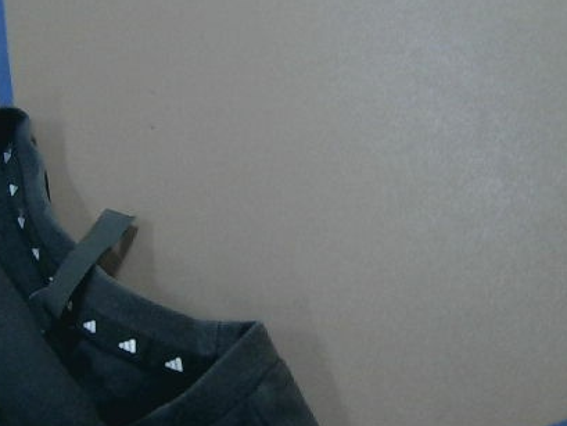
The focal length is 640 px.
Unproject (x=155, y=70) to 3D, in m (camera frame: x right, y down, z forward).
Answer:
(-0.063, -0.070, 0.317)

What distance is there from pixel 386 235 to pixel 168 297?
9.1 centimetres

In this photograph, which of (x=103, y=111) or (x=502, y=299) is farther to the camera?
(x=103, y=111)

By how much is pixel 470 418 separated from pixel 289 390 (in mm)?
60

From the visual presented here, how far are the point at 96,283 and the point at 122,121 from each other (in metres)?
0.090

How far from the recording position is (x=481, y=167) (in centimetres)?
24.5

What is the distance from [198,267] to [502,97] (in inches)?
5.44

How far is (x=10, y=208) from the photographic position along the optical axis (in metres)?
0.301

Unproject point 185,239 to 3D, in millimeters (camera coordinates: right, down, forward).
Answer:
(-41, 11, 268)

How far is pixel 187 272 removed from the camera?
0.855ft

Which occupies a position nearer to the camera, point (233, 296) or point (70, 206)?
point (233, 296)

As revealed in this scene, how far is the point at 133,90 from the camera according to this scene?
0.315 meters

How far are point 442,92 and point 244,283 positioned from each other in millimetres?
112

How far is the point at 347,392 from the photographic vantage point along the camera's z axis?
0.719ft

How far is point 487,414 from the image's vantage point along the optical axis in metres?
0.203

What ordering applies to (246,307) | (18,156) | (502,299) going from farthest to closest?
(18,156), (246,307), (502,299)

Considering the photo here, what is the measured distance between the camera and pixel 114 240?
0.883ft

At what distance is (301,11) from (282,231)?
4.51 inches

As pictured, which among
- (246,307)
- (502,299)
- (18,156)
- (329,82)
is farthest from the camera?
(18,156)

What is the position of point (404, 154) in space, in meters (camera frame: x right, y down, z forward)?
(0.048, -0.023, 0.256)

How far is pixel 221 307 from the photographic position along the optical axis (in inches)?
9.81

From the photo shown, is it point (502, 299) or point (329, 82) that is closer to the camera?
point (502, 299)

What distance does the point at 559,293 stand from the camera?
0.215 metres
